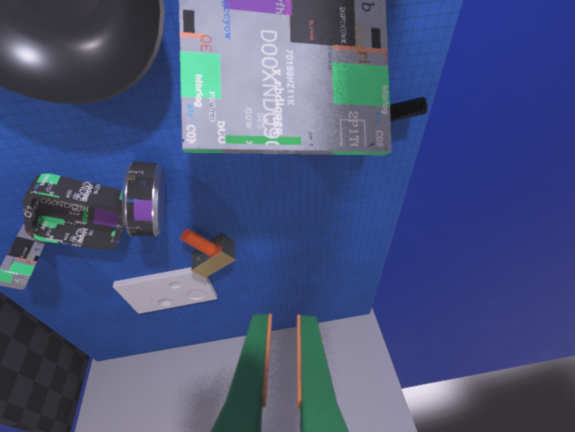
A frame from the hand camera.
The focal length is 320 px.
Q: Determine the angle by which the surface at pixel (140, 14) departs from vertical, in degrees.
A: 43°
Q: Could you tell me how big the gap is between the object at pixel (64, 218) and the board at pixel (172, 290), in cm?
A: 12 centimetres
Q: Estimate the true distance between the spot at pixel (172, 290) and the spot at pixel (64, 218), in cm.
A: 22 centimetres
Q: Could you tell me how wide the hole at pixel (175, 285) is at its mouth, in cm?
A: 2 centimetres
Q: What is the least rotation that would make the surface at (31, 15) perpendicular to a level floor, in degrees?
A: 84°
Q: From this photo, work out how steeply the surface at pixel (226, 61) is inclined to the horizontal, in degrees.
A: 48°
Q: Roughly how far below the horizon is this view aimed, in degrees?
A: 42°
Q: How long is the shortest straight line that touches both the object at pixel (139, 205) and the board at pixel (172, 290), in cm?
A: 16 centimetres
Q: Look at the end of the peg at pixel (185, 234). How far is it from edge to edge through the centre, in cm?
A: 2 centimetres
